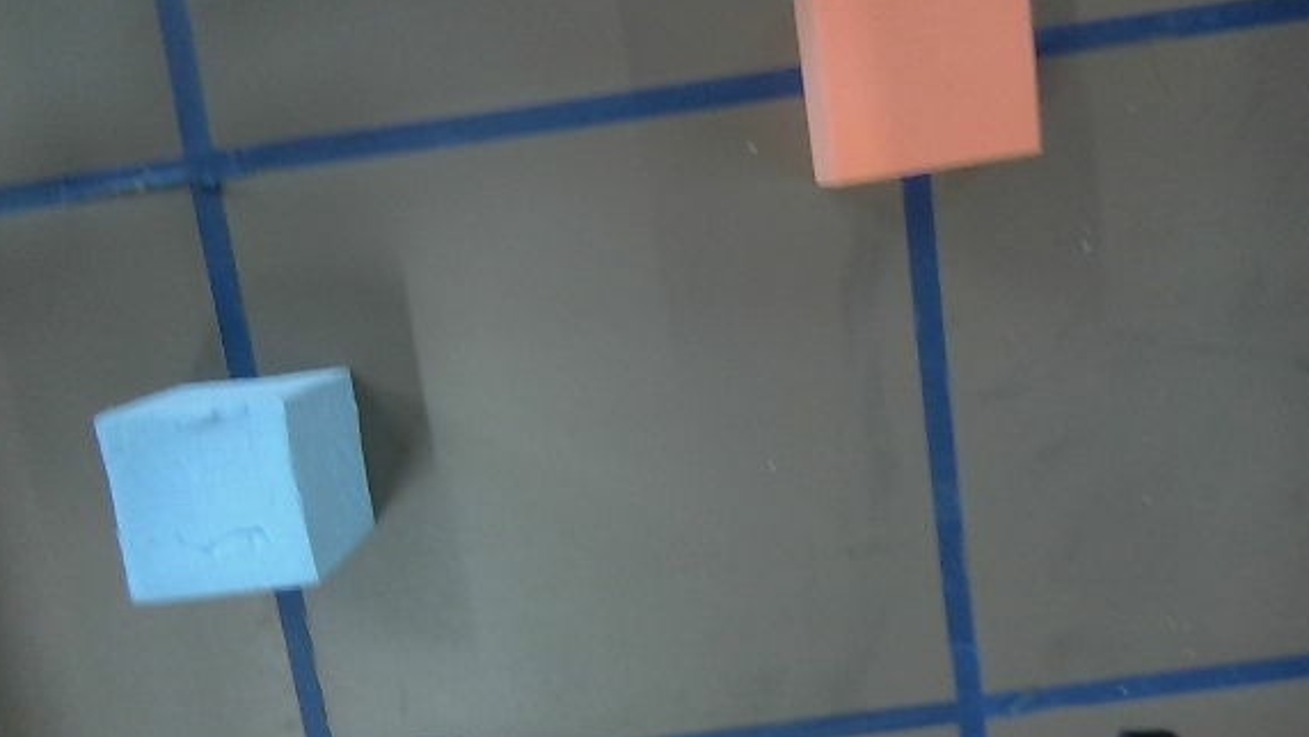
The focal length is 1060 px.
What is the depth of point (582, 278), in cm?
39.4
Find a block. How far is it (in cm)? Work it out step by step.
Pixel: (236, 479)
Opposite edges: (113, 505), (362, 467)
Span in pixels = √((362 - 113)² + (505 - 467)²) = 252 px
Real span ≈ 8.3 cm
Depth = focal length × real span / span in pixels = 1060 × 8.3 / 252 = 34.9 cm
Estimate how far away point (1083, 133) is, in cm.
38.2
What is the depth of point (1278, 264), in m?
0.390
